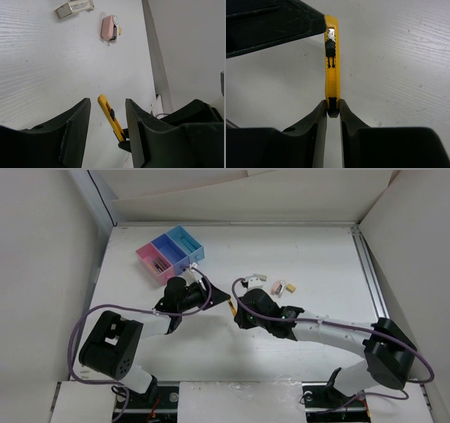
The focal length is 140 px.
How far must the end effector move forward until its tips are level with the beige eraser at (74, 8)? 5.8in.
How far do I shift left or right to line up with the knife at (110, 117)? Right: 0.1in.
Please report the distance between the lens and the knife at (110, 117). 6.5in.
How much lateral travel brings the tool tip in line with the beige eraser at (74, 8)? Left: 2.1in.
